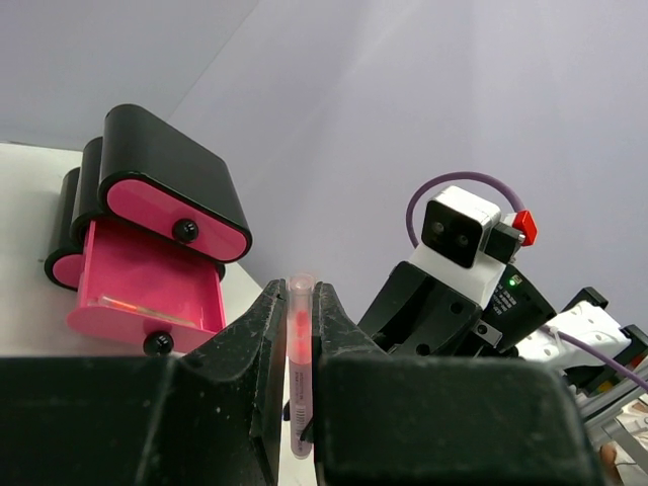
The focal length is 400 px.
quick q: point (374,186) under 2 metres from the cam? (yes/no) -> Yes
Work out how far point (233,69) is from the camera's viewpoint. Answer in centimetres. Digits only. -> 84.6
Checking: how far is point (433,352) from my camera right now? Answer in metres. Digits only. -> 0.222
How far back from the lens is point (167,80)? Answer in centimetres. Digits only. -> 80.0
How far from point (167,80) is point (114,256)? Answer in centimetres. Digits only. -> 49.0
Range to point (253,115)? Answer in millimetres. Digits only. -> 850
